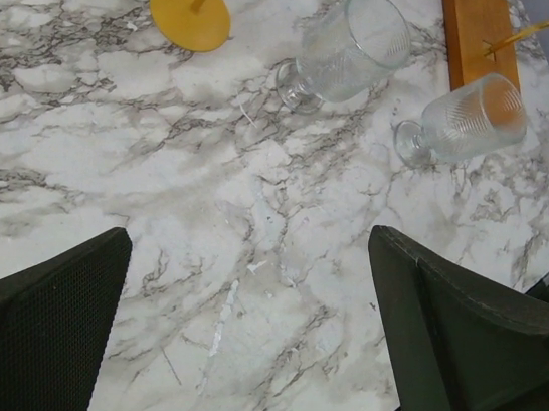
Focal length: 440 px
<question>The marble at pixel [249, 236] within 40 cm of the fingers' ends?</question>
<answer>Yes</answer>
